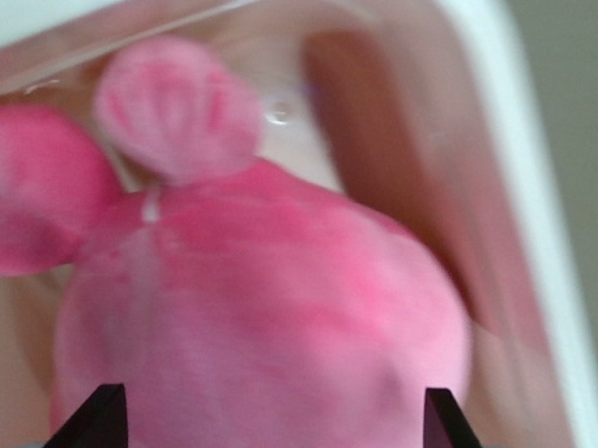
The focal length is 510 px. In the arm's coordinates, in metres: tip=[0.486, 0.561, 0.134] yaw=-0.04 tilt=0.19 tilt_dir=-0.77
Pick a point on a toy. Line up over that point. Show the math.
Toy: at (274, 324)
Where the gripper would land: (280, 395)
Error right in the picture ≈ 0.000 m
Error up in the picture ≈ 0.022 m
Picture right, in the arm's axes = (cos(yaw), sin(yaw)) = (cos(-0.04), sin(-0.04)) = (0.999, -0.040)
Picture up, in the arm's axes = (-sin(yaw), cos(yaw)) = (0.040, 0.999)
Move = error right × picture right + error up × picture up = 0.000 × (0.999, -0.040) + 0.022 × (0.040, 0.999) = (0.001, 0.022) m
Target = tip + move = (0.486, 0.561) + (0.001, 0.022) = (0.487, 0.583) m
Length of the move = √(0.001² + 0.022²) = 0.022 m
Lined up before moving (within 0.02 m)? 0.022 ≥ 0.02, so no
